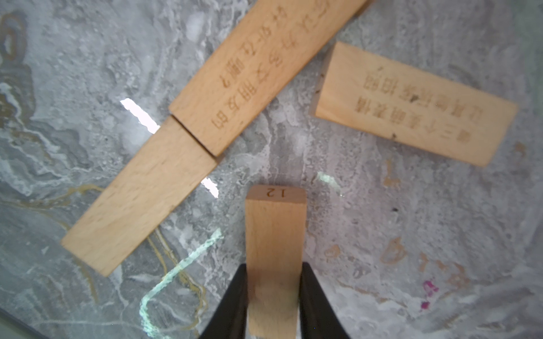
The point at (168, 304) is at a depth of 11.0 centimetres.
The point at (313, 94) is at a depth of 8.0 centimetres.
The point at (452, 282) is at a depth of 11.1 centimetres.
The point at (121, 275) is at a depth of 10.5 centimetres.
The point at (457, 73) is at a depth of 8.2 centimetres.
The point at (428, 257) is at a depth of 10.6 centimetres.
